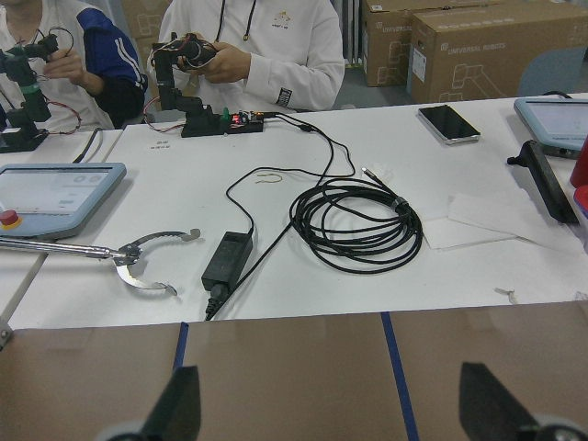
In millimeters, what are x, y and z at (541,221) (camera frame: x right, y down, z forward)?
(406, 2, 705)

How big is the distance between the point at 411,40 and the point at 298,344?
8.558 ft

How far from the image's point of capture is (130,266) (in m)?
0.699

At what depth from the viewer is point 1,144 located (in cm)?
103.6

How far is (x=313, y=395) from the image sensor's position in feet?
1.419

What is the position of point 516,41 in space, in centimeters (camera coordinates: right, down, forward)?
(120.5, -97.6, 232.2)

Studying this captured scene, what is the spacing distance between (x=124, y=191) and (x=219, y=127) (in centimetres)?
28.0

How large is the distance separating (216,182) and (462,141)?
52.6cm

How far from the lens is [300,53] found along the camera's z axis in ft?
4.110

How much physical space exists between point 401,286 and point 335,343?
0.635 feet

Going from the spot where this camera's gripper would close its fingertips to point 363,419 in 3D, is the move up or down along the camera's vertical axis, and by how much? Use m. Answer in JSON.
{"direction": "down", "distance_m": 0.134}

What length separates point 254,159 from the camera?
0.925 meters

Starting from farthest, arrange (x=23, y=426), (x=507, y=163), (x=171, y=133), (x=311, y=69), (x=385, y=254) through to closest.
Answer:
(x=311, y=69) > (x=171, y=133) > (x=507, y=163) > (x=385, y=254) > (x=23, y=426)

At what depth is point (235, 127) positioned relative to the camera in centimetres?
101.7

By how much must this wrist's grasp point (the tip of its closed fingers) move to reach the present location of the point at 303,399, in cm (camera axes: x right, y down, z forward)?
(-0.4, 12.2, 27.1)

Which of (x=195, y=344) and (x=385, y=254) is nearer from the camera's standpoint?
(x=195, y=344)

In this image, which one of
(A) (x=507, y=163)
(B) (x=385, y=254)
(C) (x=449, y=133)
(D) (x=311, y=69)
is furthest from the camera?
(D) (x=311, y=69)

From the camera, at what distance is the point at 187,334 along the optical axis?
1.636 ft

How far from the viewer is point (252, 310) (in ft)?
2.022

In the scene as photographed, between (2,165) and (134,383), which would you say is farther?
(2,165)

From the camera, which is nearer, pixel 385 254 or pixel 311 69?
pixel 385 254

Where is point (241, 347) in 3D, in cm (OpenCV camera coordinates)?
(-6.2, 14.3, 48.1)

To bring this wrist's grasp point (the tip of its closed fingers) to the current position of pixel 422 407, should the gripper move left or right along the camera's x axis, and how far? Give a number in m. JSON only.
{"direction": "right", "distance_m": 0.111}

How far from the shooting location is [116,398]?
44.5cm

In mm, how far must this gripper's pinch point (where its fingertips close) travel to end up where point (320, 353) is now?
320

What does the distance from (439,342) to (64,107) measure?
1104 mm

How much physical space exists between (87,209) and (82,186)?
8.2cm
